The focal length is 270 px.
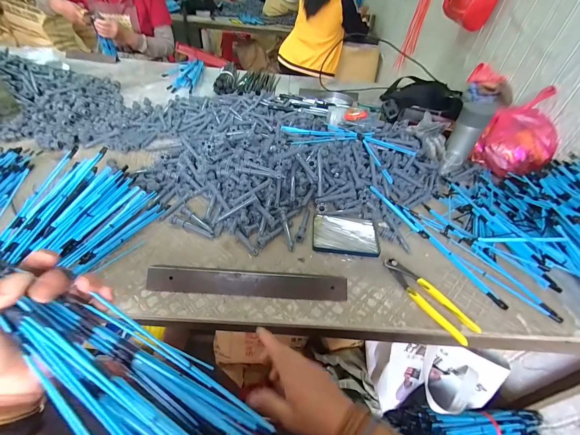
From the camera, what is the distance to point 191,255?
48.7 cm

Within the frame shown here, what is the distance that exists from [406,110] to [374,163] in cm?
39.4

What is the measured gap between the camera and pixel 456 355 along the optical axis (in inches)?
25.95

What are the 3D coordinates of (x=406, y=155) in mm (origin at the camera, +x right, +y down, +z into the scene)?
(301, -162, 708)

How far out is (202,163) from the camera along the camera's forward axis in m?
0.601

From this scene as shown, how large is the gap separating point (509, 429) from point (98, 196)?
0.998m

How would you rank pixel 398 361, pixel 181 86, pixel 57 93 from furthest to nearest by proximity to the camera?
pixel 181 86 > pixel 57 93 > pixel 398 361

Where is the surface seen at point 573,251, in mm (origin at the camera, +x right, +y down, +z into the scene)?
(515, 62, 497)

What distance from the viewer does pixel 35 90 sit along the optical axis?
0.814m

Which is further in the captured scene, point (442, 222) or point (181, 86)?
point (181, 86)

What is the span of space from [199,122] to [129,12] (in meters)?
0.998

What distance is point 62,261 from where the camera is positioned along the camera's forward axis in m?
0.414

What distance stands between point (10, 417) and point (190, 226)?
0.346m

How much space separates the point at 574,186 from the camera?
1.849 ft

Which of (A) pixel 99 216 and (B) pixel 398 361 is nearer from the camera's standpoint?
(A) pixel 99 216

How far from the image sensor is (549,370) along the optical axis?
0.667 metres

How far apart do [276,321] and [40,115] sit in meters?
0.865

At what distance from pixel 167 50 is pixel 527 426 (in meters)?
2.005

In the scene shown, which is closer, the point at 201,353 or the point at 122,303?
the point at 122,303

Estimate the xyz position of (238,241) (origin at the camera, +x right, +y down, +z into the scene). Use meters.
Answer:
(-0.097, 0.045, 0.517)

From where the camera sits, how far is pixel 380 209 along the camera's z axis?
1.991ft

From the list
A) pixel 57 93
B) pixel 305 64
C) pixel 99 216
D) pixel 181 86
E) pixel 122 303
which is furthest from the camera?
pixel 305 64

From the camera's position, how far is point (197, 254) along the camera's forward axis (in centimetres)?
49.1
